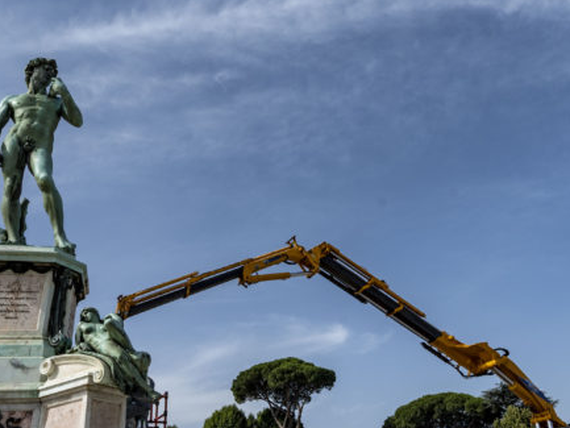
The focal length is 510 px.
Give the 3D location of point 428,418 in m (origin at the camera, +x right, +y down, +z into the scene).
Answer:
(11.41, 16.81, 42.28)

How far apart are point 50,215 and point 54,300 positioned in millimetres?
1552

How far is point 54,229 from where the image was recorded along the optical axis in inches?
305

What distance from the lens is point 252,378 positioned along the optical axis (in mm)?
38734

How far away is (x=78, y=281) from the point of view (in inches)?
296

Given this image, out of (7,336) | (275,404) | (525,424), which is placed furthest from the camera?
(275,404)

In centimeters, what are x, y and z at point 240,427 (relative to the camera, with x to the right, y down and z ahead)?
(-328, 1497, 3511)

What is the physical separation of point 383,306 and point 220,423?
23170 mm

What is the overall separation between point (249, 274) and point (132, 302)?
12.6 feet

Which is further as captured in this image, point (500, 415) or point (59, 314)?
point (500, 415)

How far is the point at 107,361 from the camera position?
222 inches

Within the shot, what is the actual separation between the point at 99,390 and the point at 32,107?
16.8 ft

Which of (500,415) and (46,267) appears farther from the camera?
(500,415)

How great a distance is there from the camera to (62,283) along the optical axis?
7.12 m

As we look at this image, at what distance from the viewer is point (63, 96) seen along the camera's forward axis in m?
8.60

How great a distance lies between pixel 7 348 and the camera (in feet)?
20.2

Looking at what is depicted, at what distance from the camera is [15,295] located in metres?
6.74

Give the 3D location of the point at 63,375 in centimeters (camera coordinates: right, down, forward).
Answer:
(-255, 188, 565)

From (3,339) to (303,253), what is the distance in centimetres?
1125

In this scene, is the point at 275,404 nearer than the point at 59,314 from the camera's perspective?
No

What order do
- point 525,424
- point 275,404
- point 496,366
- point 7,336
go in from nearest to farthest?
point 7,336 → point 496,366 → point 525,424 → point 275,404

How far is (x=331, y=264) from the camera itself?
54.7 feet

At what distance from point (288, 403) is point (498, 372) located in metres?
24.8
